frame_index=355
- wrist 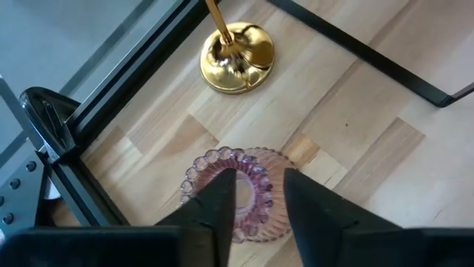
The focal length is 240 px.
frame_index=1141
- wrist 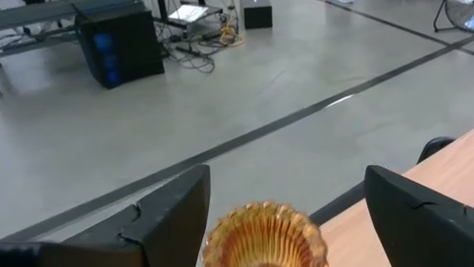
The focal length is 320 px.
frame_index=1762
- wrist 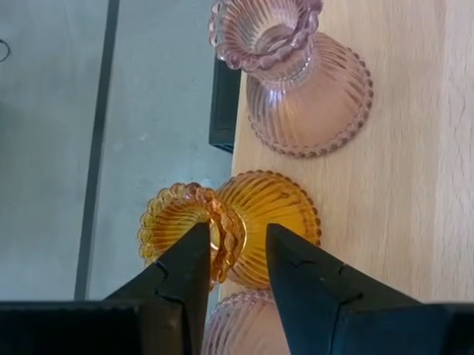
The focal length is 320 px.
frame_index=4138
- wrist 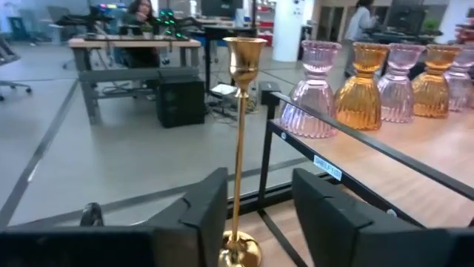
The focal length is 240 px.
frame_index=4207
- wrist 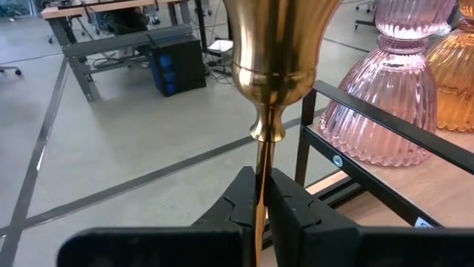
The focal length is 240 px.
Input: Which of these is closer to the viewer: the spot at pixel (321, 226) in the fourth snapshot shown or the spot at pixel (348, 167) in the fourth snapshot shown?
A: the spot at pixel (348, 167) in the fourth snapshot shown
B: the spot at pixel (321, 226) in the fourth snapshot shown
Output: B
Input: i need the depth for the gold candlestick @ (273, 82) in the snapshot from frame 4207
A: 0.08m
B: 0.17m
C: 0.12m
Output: A
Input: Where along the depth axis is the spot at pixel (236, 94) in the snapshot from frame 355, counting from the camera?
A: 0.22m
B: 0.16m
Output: B
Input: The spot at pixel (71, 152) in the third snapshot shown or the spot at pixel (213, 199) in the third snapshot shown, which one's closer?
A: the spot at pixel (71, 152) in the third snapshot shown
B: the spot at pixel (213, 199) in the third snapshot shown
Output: B
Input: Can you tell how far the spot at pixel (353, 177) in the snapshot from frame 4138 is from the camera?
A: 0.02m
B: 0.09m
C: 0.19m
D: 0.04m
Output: C
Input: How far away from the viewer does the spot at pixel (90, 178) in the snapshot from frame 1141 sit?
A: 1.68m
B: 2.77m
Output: A
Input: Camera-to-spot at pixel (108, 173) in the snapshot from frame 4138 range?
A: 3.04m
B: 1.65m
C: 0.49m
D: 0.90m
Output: B
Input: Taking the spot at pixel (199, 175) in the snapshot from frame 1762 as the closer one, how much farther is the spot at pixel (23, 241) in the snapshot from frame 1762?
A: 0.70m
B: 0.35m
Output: B
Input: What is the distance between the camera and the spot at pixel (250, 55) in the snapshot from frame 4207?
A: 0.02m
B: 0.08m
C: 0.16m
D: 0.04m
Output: B
